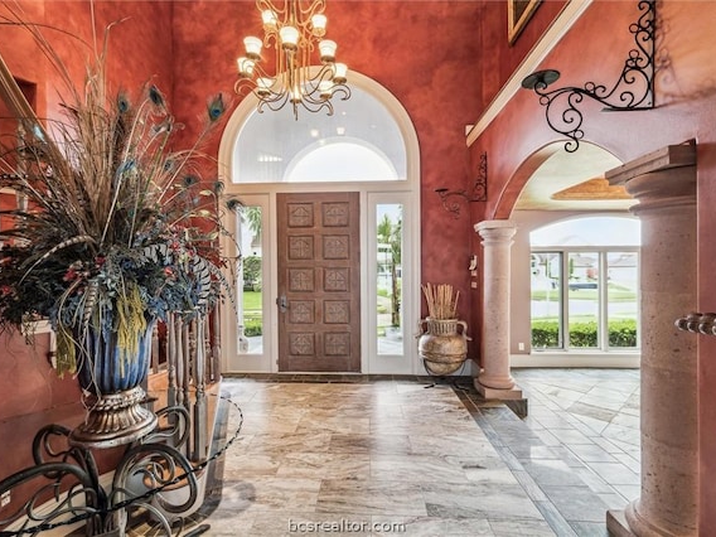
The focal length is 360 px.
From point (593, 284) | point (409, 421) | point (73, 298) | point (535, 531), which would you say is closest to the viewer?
point (73, 298)

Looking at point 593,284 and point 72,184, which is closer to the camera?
point 72,184

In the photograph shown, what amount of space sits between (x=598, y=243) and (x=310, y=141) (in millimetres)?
4851

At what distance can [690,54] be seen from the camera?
1512mm

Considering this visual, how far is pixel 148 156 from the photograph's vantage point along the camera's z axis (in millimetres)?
1214

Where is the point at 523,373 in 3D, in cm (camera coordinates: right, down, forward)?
(244, 155, 543)

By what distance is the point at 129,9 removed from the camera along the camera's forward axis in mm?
4195

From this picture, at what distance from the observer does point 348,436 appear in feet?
10.00

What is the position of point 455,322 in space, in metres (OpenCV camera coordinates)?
(1.12, 0.62, 4.23)

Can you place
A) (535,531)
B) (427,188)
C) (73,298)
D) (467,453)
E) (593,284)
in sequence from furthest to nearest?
(593,284) > (427,188) > (467,453) > (535,531) > (73,298)

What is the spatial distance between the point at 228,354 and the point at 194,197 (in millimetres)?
3828

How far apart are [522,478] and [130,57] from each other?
5.74m

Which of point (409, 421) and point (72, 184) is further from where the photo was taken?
point (409, 421)

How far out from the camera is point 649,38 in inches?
67.2

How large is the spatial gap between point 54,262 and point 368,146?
14.5 ft

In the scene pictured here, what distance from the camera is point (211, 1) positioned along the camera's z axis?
4879mm

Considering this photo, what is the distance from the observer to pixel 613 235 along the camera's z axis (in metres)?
6.01

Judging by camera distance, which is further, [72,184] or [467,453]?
[467,453]

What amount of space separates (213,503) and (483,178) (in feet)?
12.9

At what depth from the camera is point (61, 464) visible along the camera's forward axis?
118cm

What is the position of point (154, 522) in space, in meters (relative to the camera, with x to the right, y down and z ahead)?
(-1.17, 1.46, 2.05)

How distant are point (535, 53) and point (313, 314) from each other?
11.9 feet

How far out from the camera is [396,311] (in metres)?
4.88
